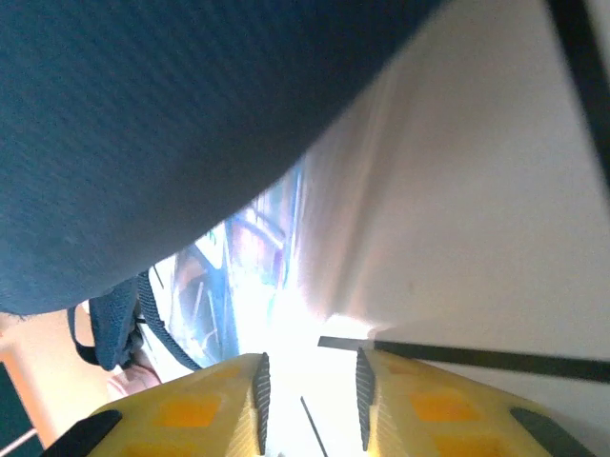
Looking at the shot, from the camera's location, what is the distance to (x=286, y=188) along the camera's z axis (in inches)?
3.66

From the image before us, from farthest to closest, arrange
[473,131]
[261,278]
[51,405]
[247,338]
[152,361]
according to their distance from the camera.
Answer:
1. [51,405]
2. [152,361]
3. [247,338]
4. [261,278]
5. [473,131]

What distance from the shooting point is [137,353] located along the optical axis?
1.052ft

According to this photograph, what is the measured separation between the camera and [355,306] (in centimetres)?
8.8

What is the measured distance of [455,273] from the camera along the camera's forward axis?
65 millimetres

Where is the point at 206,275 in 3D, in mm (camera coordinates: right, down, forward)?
(-40, 17, 153)

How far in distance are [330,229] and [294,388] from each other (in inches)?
2.80

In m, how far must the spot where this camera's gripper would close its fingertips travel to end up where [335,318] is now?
0.01

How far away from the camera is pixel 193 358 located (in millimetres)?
206

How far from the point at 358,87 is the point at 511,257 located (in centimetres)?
3.8

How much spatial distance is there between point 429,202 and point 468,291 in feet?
0.06

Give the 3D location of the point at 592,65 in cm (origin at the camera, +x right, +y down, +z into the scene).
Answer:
(3.3, -1.9, 4.3)

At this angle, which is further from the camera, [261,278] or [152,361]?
[152,361]

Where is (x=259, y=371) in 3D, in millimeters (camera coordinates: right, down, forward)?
(-10, 30, 81)

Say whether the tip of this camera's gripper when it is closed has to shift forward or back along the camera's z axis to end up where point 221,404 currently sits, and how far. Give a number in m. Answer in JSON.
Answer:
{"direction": "back", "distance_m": 0.027}

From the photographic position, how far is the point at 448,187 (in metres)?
0.06

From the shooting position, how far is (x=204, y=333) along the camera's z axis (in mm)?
180

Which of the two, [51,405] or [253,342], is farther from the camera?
[51,405]

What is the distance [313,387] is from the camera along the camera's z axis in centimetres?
11.9

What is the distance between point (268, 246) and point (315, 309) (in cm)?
2.3

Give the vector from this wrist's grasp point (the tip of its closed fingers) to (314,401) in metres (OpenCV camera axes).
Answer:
(0.001, 0.021, 0.030)

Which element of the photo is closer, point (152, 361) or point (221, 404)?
point (221, 404)

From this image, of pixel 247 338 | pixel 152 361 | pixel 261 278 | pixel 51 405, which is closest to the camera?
pixel 261 278

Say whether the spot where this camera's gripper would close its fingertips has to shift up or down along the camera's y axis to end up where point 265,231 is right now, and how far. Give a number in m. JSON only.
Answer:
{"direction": "up", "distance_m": 0.035}

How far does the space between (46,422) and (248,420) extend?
0.61m

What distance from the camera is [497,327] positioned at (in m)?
0.06

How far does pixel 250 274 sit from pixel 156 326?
0.12 m
